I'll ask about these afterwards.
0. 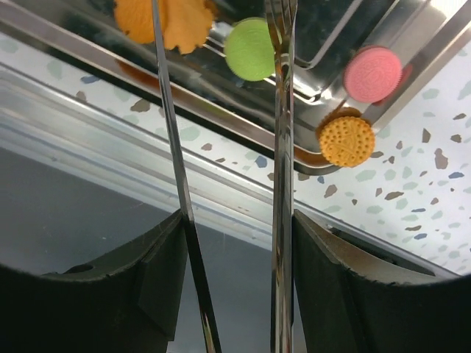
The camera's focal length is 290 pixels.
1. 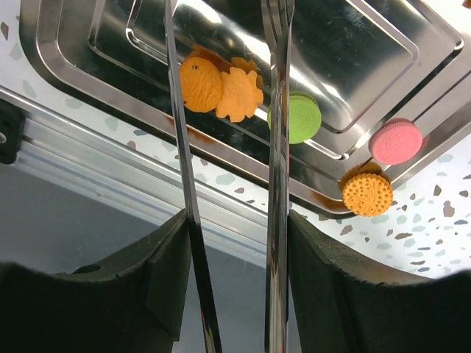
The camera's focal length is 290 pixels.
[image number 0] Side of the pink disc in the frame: right.
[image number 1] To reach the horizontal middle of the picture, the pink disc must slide left.
